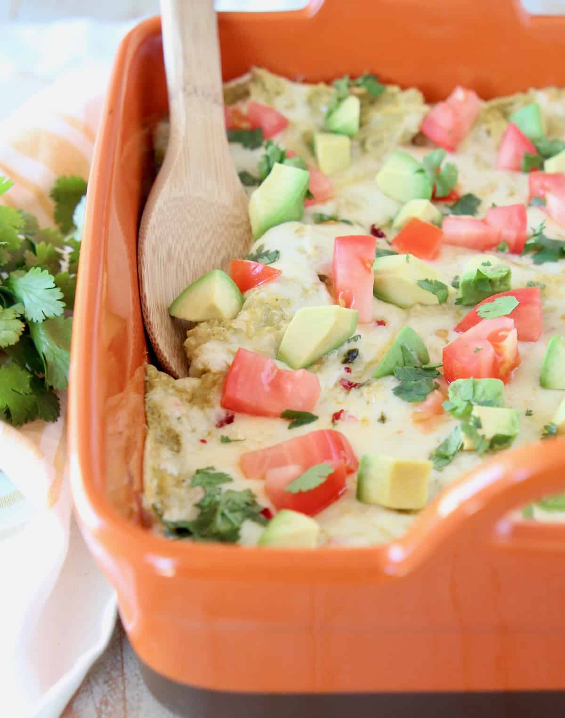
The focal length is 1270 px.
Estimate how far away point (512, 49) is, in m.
0.514
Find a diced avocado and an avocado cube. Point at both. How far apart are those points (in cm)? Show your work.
Diced avocado: pixel (315, 334), depth ≈ 39.7 cm
Avocado cube: pixel (404, 281), depth ≈ 42.1 cm
Offset across the image ≈ 3.5 cm
Depth offset = 42.1 − 39.7 = 2.4 cm
Total distance = √(offset across the image² + depth offset²) = √(3.5² + 2.4²) = 4.2 cm
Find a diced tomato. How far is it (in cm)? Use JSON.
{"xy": [301, 453], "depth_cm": 36.4}
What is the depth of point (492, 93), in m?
0.526
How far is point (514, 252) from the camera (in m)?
0.457
